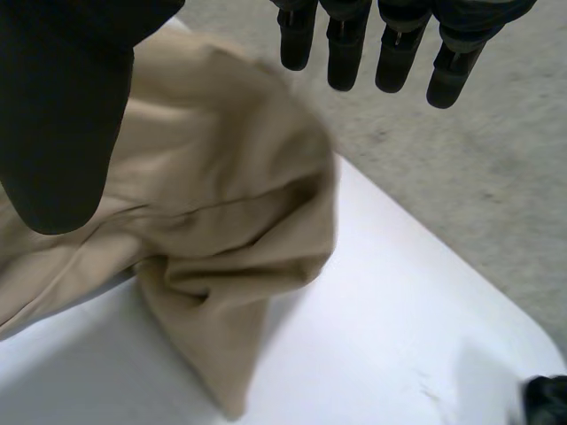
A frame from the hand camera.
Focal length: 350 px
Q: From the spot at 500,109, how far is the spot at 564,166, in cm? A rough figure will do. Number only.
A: 13
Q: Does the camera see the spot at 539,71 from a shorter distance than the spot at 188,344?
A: no
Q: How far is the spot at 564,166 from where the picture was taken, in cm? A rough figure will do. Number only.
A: 52
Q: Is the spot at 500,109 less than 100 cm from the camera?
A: yes
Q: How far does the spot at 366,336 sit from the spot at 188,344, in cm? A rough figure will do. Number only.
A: 16
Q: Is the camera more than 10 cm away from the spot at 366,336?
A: yes
